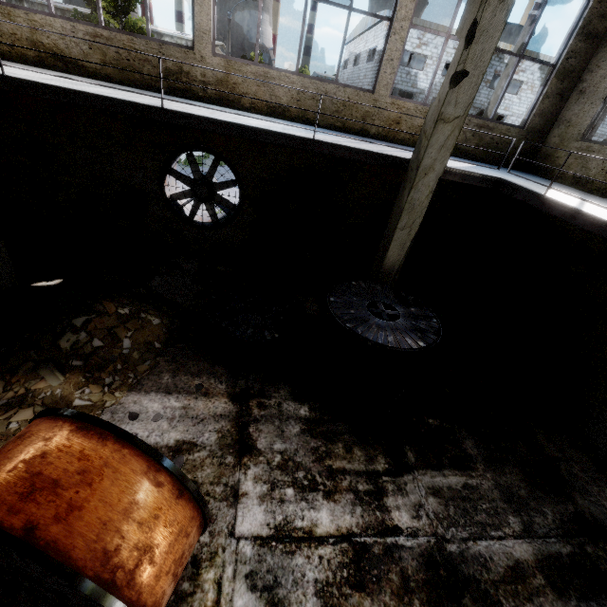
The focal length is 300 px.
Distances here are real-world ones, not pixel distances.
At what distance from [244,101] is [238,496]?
7.96m

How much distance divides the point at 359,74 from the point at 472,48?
31.8 meters

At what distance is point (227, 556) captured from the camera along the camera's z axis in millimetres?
3658

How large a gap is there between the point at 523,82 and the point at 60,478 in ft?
124

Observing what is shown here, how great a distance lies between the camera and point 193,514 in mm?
2756

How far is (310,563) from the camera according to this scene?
375cm

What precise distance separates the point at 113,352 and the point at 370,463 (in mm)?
4861

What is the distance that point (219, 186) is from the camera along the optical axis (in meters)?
8.19

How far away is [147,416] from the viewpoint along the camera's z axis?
193 inches

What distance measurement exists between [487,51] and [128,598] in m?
7.28

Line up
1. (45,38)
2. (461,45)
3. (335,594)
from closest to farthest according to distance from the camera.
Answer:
(335,594)
(461,45)
(45,38)

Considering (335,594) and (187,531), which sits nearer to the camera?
(187,531)

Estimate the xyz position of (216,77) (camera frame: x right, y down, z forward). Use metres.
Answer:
(-1.95, -5.07, 6.80)

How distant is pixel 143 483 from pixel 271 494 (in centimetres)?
238

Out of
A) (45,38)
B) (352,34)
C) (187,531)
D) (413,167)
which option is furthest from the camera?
(352,34)

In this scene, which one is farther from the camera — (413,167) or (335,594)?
(413,167)

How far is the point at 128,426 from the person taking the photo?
4711mm

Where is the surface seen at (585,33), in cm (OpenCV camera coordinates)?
(628, -601, 676)

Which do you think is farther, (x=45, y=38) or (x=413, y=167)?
(x=45, y=38)

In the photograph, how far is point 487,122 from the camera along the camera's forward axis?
25.1 ft

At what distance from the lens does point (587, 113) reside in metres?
6.97

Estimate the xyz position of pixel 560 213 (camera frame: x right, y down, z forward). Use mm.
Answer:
(4075, -1423, 4820)

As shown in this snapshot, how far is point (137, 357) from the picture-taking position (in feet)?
18.8
